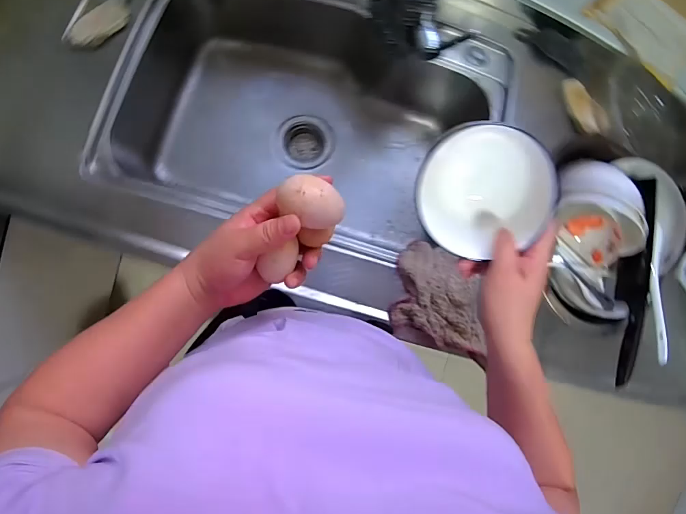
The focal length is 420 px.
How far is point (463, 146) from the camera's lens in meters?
0.382

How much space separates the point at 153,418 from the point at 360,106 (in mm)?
729

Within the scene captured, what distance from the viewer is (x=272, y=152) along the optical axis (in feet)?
2.621

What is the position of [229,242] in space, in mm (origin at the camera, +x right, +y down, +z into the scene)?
(-88, -11, 321)

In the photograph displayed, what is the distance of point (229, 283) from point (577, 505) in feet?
1.359

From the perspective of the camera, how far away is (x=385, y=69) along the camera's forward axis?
741 millimetres

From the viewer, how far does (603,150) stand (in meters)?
0.518

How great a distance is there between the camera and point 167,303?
1.053ft

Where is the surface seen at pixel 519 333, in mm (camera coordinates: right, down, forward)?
(159, 66, 348)

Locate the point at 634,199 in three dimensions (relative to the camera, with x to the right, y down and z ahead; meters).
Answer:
(0.380, -0.077, 0.447)

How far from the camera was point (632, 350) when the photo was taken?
1.567 ft

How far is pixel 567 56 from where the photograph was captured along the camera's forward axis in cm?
59.6

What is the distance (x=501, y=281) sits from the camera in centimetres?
35.4

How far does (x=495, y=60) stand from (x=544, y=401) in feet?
1.765

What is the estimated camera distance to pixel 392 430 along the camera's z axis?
0.203 metres
